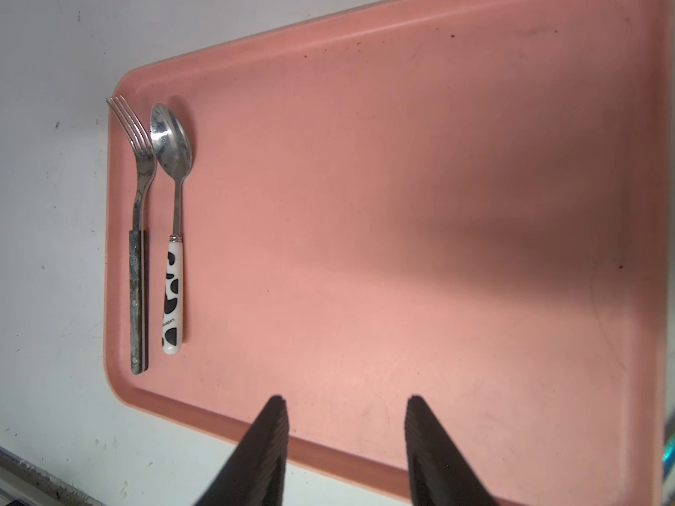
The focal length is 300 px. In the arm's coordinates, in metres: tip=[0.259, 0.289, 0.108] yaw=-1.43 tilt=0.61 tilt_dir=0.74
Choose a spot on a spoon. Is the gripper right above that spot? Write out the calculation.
Spoon: pixel (170, 141)
Spot straight below the gripper: (405, 334)
Offset right in the picture ≈ -0.179 m
Offset up in the picture ≈ 0.124 m
Picture right, in the arm's axes = (cos(yaw), sin(yaw)) = (cos(-1.43), sin(-1.43)) = (0.140, -0.990)
Picture up, in the arm's axes = (-sin(yaw), cos(yaw)) = (0.990, 0.140)
Move = offset right · picture right + offset up · picture up = -0.179 · (0.140, -0.990) + 0.124 · (0.990, 0.140) = (0.098, 0.195) m
New position = tip + move = (0.259, 0.289) + (0.098, 0.195) = (0.357, 0.484) m
Distance to move = √(0.098² + 0.195²) = 0.218 m
Lined up (within 0.02 m)? 0.218 ≥ 0.02, so no
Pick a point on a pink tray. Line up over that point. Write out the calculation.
Pink tray: pixel (426, 186)
Spot straight below the gripper: (405, 334)
Offset right in the picture ≈ 0.012 m
Offset up in the picture ≈ 0.083 m
Picture right, in the arm's axes = (cos(yaw), sin(yaw)) = (cos(-1.43), sin(-1.43)) = (0.140, -0.990)
Picture up, in the arm's axes = (-sin(yaw), cos(yaw)) = (0.990, 0.140)
Move = offset right · picture right + offset up · picture up = 0.012 · (0.140, -0.990) + 0.083 · (0.990, 0.140) = (0.084, 0.000) m
New position = tip + move = (0.259, 0.289) + (0.084, 0.000) = (0.343, 0.289) m
Distance to move = √(0.084² + 0.000²) = 0.084 m
Lined up before moving (within 0.02 m)? 0.084 ≥ 0.02, so no
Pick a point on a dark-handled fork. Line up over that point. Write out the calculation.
Dark-handled fork: pixel (140, 141)
Spot straight below the gripper: (405, 334)
Offset right in the picture ≈ -0.229 m
Offset up in the picture ≈ 0.133 m
Picture right, in the arm's axes = (cos(yaw), sin(yaw)) = (cos(-1.43), sin(-1.43)) = (0.140, -0.990)
Picture up, in the arm's axes = (-sin(yaw), cos(yaw)) = (0.990, 0.140)
Move = offset right · picture right + offset up · picture up = -0.229 · (0.140, -0.990) + 0.133 · (0.990, 0.140) = (0.100, 0.245) m
New position = tip + move = (0.259, 0.289) + (0.100, 0.245) = (0.359, 0.534) m
Distance to move = √(0.100² + 0.245²) = 0.265 m
Lined up before moving (within 0.02 m)? 0.265 ≥ 0.02, so no
